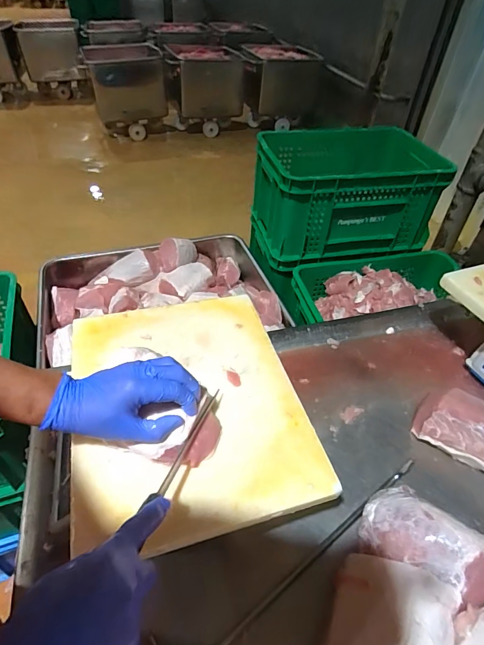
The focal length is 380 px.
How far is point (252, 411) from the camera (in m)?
0.528
